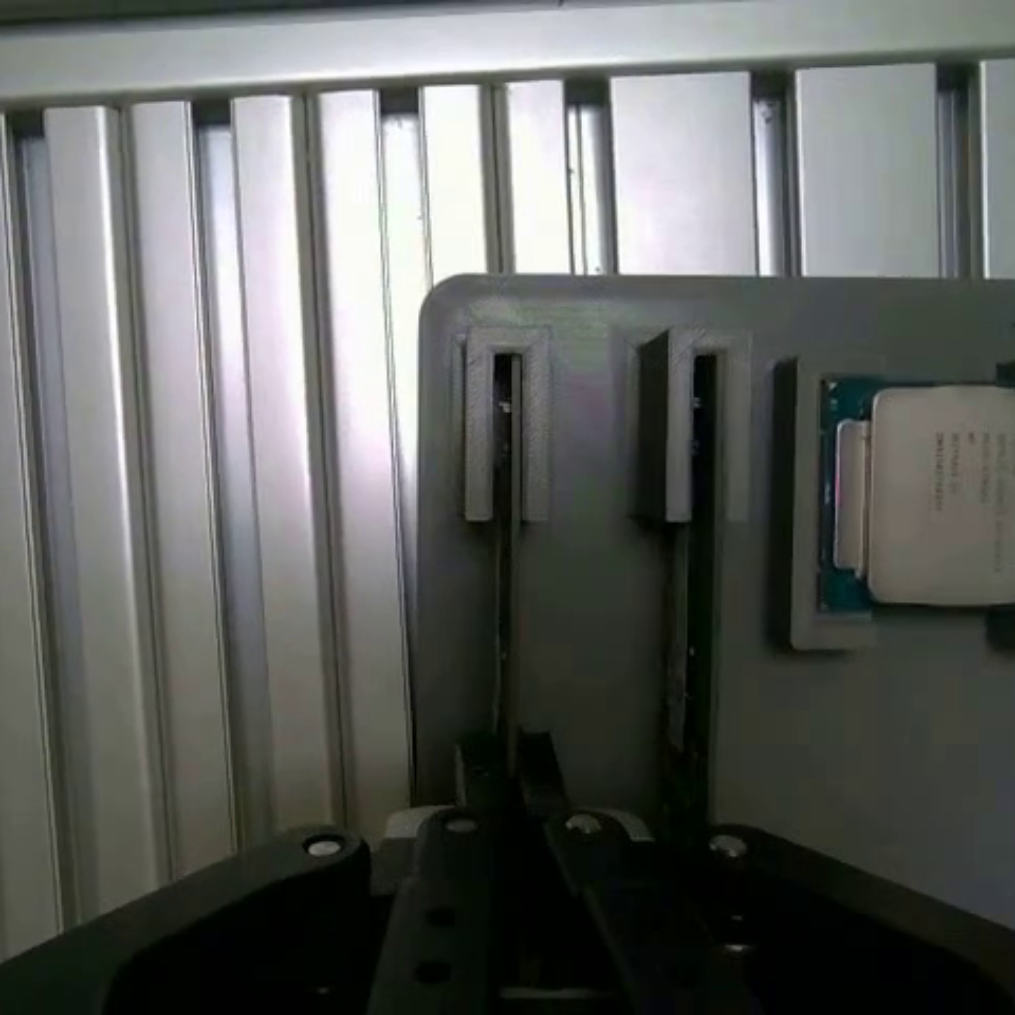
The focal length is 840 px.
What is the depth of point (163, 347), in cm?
18.0
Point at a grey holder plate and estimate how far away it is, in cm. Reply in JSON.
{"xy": [610, 698], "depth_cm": 17.6}
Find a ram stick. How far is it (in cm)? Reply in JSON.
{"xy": [504, 616], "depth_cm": 17.3}
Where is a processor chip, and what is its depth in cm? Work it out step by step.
Pixel: (963, 495)
Edge pixels: (960, 605), (971, 385)
Apparent size = √((971 − 960)² + (605 − 385)²) = 220 px
True size ≈ 4.3 cm
Distance = focal length × true size ÷ apparent size = 840 × 4.3 ÷ 220 = 16.4 cm
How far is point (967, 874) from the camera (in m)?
0.178
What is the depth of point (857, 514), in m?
0.162
